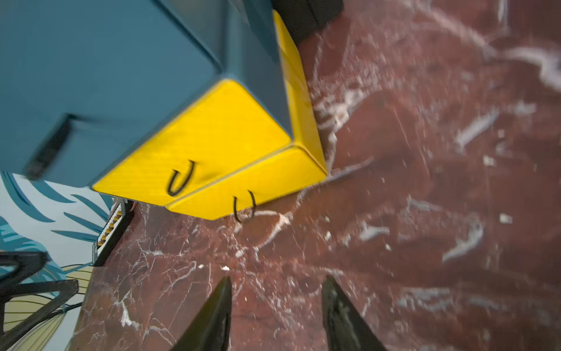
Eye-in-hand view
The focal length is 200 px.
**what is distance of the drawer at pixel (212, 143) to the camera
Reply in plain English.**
The estimated depth of the drawer at pixel (212, 143) from the camera is 14.7 centimeters.

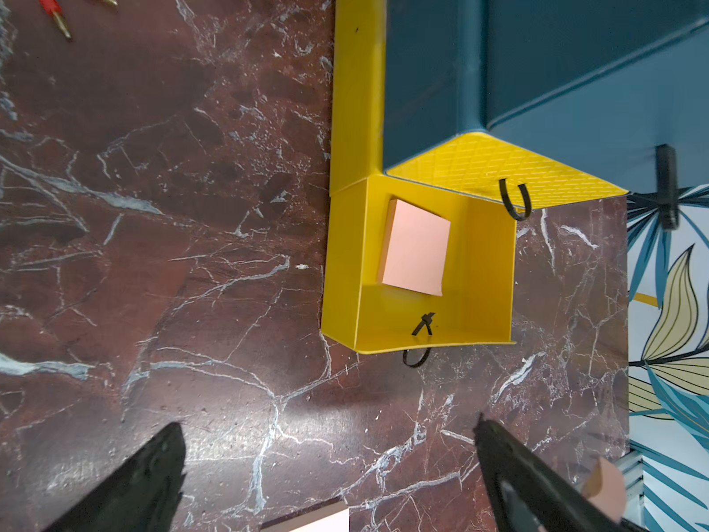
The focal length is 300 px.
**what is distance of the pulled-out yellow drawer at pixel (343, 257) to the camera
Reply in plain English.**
The estimated depth of the pulled-out yellow drawer at pixel (343, 257) from the camera is 23.4 centimeters.

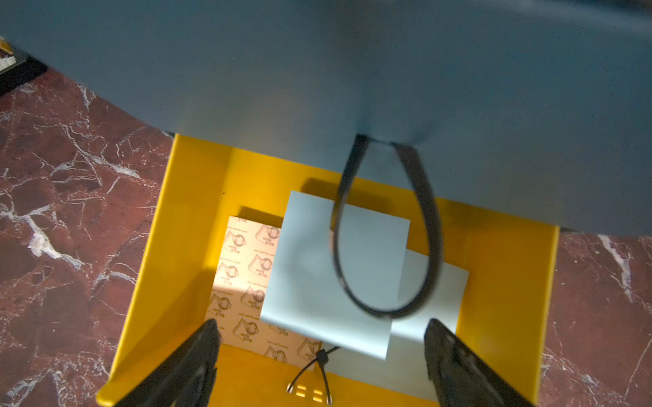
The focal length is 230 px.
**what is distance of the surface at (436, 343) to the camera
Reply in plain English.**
The estimated depth of the surface at (436, 343) from the camera is 8.7 centimeters.

